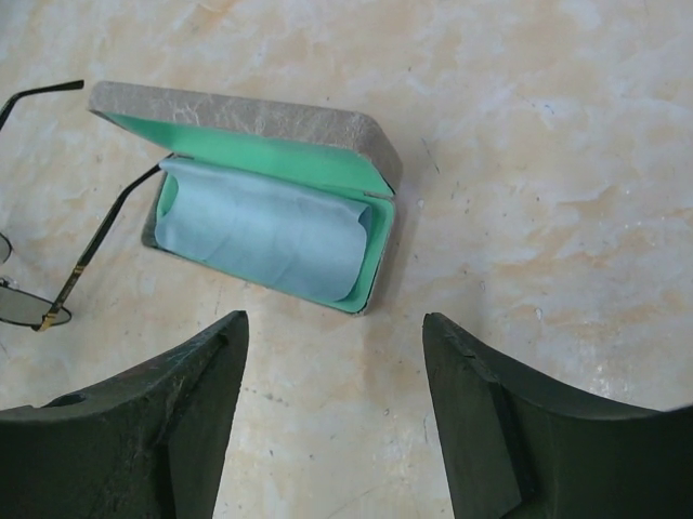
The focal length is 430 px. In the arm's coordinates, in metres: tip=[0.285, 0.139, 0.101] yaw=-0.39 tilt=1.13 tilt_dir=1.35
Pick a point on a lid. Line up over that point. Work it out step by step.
Lid: pixel (316, 146)
Where the gripper would land: (391, 334)
Offset right in the image ≈ -0.011 m
Offset up in the image ≈ 0.070 m
Image right, in the arm's axes = (cos(yaw), sin(yaw)) = (cos(-0.39), sin(-0.39)) = (0.925, -0.380)
Image up, in the arm's axes = (-sin(yaw), cos(yaw)) = (0.380, 0.925)
Move = offset right × image right + offset up × image up = -0.011 × (0.925, -0.380) + 0.070 × (0.380, 0.925) = (0.016, 0.069) m
New position = tip + move = (0.285, 0.139) + (0.016, 0.069) = (0.301, 0.208) m
Distance to move = √(0.016² + 0.069²) = 0.071 m
Lined up before the move (within 0.02 m)? 0.071 ≥ 0.02, so no
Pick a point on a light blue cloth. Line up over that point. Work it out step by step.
Light blue cloth: pixel (292, 238)
Where the gripper would land: (391, 334)
Offset right in the image ≈ -0.057 m
Offset up in the image ≈ 0.057 m
Image right, in the arm's axes = (cos(yaw), sin(yaw)) = (cos(-0.39), sin(-0.39)) = (0.925, -0.380)
Image up, in the arm's axes = (-sin(yaw), cos(yaw)) = (0.380, 0.925)
Move = offset right × image right + offset up × image up = -0.057 × (0.925, -0.380) + 0.057 × (0.380, 0.925) = (-0.031, 0.074) m
New position = tip + move = (0.285, 0.139) + (-0.031, 0.074) = (0.254, 0.213) m
Distance to move = √((-0.031)² + 0.074²) = 0.080 m
Lined up before the move (within 0.02 m)? 0.080 ≥ 0.02, so no
